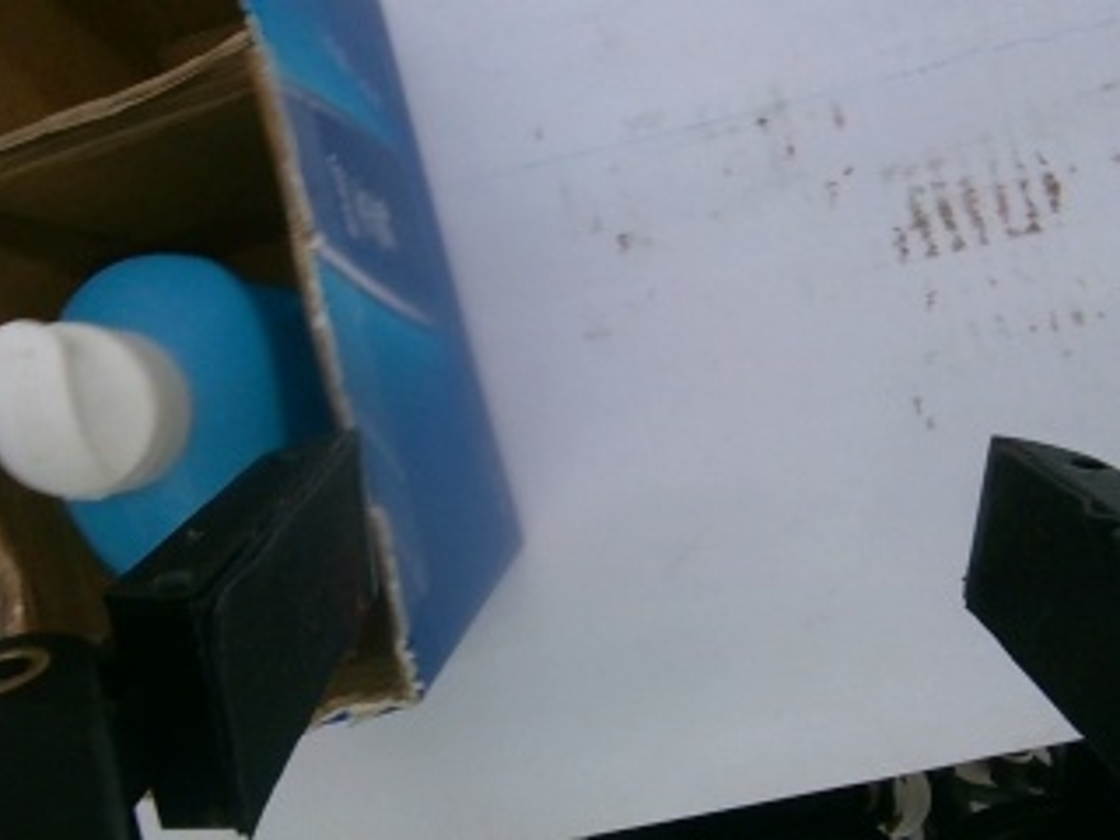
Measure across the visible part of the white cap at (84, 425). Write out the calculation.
Physical span: about 3.2 cm
Edge pixels: (84, 323), (84, 498)
Apparent span = 498 - 323 = 175 px
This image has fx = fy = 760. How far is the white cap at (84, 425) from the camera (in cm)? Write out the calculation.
Distance from the camera = focal length * physical span / apparent span = 760 * 3.2 / 175 = 13.9 cm
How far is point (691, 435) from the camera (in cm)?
33.1
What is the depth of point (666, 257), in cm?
32.5
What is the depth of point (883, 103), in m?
0.317
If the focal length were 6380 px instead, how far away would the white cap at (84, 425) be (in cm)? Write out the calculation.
Distance from the camera = focal length * physical span / apparent span = 6380 * 3.2 / 175 = 116.7 cm
